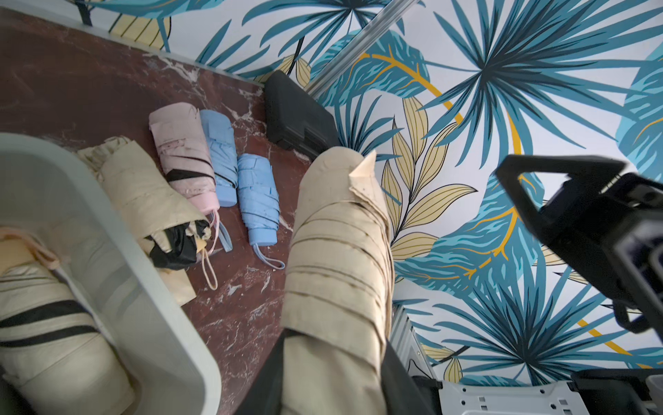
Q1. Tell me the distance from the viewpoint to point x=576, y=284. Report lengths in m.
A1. 0.538 m

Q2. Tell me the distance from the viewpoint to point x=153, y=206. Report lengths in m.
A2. 0.259 m

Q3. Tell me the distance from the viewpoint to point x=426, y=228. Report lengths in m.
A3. 0.685 m

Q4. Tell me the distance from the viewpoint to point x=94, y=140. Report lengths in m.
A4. 0.291 m

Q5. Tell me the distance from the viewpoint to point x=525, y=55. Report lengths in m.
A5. 0.514 m

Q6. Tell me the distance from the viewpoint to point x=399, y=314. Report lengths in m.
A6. 0.727 m

